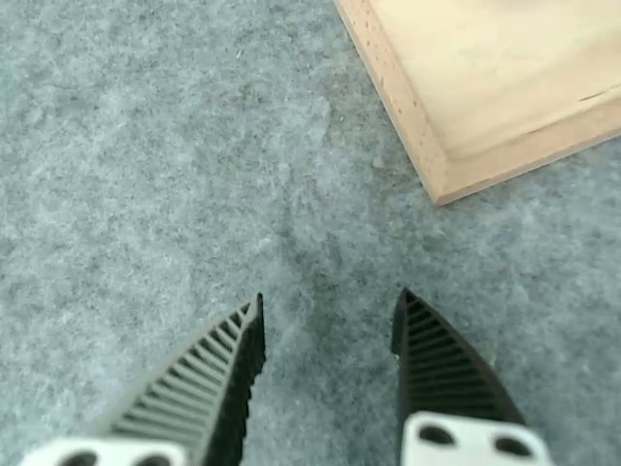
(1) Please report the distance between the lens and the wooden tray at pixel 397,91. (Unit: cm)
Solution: 15.9
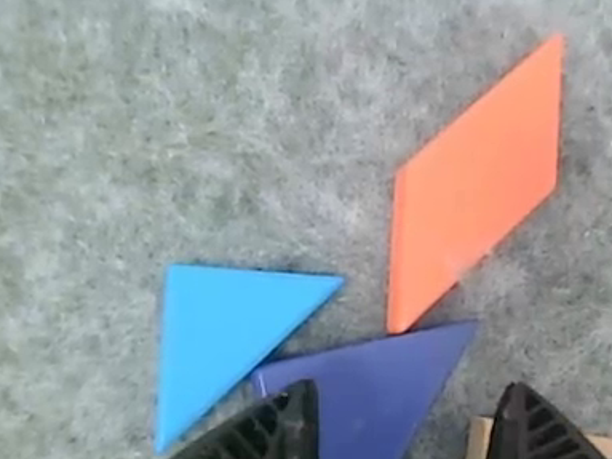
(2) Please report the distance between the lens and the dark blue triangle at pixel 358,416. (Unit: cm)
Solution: 14.0
